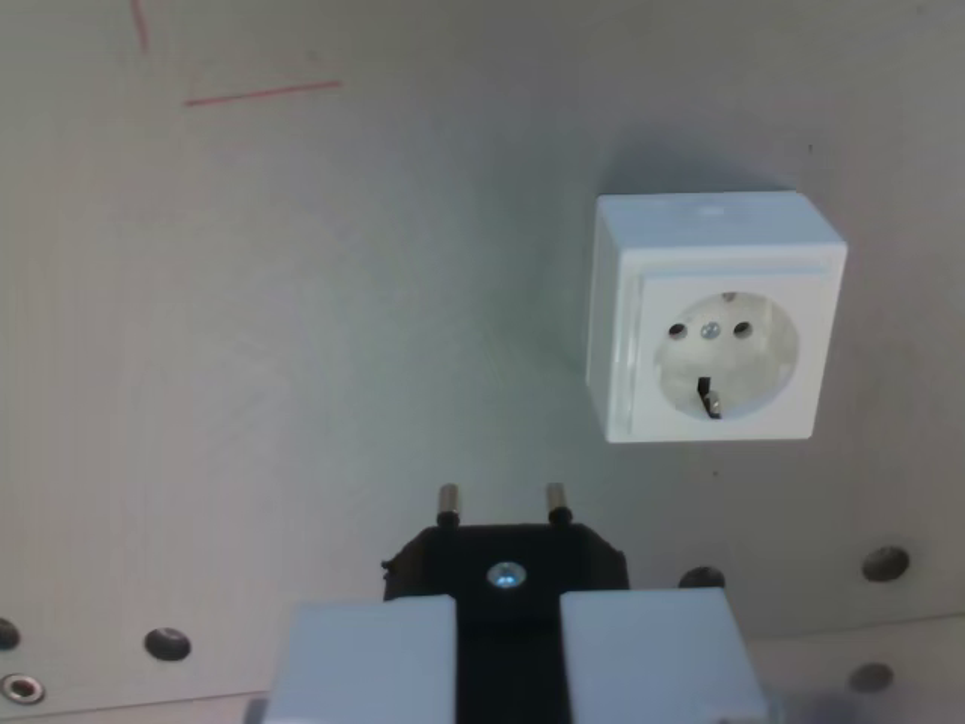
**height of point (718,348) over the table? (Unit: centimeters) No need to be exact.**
3 centimetres

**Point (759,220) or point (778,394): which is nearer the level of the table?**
point (759,220)

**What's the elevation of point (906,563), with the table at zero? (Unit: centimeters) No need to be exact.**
0 centimetres

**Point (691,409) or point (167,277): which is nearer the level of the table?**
point (167,277)

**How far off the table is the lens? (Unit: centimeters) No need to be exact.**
28 centimetres

